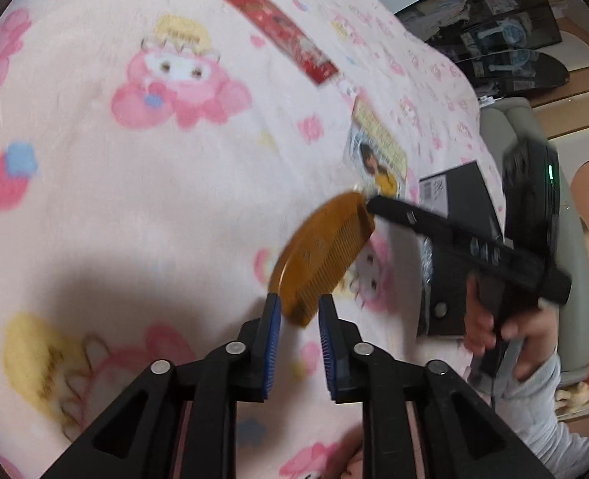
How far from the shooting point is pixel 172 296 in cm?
9.7

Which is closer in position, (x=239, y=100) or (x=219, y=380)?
(x=219, y=380)

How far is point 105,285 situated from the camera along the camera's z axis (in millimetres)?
76

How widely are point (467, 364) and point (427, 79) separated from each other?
923 millimetres

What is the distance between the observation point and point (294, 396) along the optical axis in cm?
12.6

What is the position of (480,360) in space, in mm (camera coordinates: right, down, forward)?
(155, 101, 143)

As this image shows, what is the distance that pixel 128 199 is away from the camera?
8.8cm

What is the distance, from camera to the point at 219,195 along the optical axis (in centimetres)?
12.0

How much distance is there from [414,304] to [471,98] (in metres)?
1.226

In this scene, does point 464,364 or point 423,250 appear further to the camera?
point 464,364

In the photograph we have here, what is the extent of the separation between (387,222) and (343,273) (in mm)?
89

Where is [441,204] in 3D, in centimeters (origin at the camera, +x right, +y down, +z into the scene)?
(20.4, -4.9, 29.7)

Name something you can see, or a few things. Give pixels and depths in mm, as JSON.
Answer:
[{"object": "pink cartoon-print blanket", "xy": [138, 177], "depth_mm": 92}, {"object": "dark box", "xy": [456, 189], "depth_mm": 285}, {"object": "amber comb", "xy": [323, 257], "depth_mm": 157}]

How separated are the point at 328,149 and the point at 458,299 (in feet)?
0.746

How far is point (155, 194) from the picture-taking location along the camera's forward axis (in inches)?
3.83

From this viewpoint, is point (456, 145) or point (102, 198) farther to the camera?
point (456, 145)

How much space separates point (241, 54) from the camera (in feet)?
0.463

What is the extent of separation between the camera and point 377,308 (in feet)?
0.641
